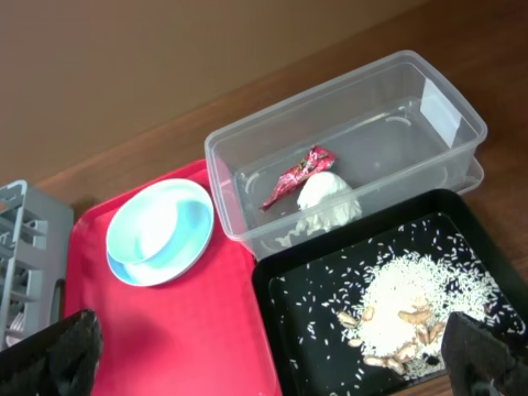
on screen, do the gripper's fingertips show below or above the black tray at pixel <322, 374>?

above

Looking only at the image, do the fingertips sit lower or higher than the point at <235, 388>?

higher

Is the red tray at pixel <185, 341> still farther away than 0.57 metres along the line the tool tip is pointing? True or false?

false

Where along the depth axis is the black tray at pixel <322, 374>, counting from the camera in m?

0.39 metres

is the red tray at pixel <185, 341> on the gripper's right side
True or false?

false

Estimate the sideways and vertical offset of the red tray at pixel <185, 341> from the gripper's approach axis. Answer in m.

left by 0.11 metres, then down by 0.29 metres

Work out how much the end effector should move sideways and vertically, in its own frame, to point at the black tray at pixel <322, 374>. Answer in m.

right by 0.05 metres, then down by 0.27 metres

